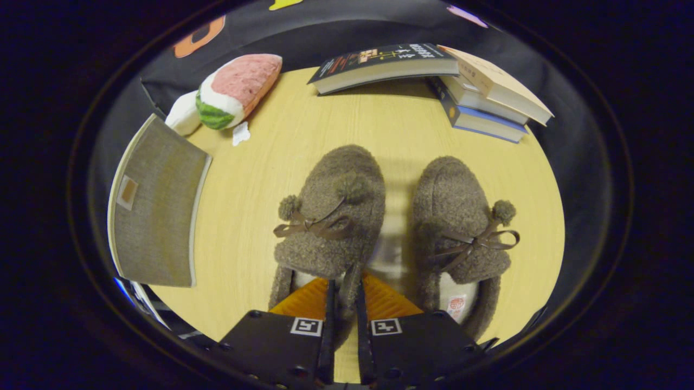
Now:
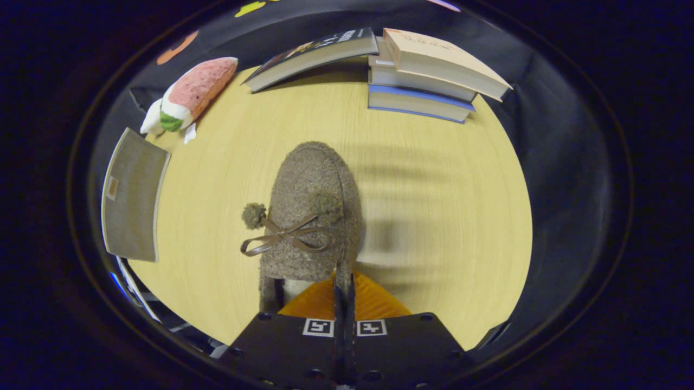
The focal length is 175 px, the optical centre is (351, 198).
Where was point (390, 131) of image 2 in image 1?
[476, 149]
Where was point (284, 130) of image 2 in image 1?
[383, 139]
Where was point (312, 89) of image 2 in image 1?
[390, 100]
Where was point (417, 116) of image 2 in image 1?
[487, 136]
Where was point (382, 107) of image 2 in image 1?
[463, 127]
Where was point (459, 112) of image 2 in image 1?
[516, 134]
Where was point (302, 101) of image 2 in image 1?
[387, 110]
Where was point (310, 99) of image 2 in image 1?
[395, 110]
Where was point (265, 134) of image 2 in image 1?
[361, 140]
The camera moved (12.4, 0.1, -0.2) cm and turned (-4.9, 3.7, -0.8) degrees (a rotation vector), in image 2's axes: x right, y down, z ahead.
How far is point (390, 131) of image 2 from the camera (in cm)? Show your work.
Match in image 1: (476, 149)
Lens distortion: too large to triangulate
Estimated depth ~ 20.7 cm
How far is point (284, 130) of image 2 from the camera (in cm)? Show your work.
Match in image 1: (383, 139)
Lens distortion: too large to triangulate
Estimated depth ~ 21.4 cm
